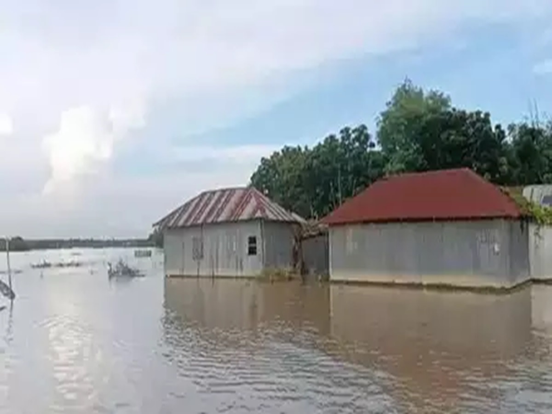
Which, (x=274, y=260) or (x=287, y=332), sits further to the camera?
(x=274, y=260)

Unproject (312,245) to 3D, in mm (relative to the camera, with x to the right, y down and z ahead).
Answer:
(1721, 1853, 33062)

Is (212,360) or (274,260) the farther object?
(274,260)

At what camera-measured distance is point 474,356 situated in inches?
479

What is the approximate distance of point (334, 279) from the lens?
90.8 feet

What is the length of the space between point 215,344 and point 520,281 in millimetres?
14447

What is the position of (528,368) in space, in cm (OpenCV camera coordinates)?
(404, 258, 1109)

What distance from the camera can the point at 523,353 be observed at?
12.4 meters

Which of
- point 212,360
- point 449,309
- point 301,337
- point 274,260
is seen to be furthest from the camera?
point 274,260

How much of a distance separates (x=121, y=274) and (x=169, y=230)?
5.16m

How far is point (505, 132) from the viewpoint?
40.8 meters

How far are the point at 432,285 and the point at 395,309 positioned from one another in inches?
232

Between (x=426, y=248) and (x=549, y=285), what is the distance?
15.4 feet

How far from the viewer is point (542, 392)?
951 centimetres

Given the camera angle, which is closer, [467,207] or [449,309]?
[449,309]

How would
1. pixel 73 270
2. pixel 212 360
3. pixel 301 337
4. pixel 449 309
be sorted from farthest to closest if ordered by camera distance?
pixel 73 270
pixel 449 309
pixel 301 337
pixel 212 360

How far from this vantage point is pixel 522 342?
13555 mm

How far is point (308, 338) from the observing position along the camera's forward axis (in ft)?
47.8

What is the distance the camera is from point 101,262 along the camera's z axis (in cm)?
6359

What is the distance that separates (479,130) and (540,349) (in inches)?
1051

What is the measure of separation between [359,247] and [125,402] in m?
17.9

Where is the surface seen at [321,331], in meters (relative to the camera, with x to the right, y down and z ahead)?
(1.03, 2.79, 15.56)

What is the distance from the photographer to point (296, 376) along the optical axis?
10.9m
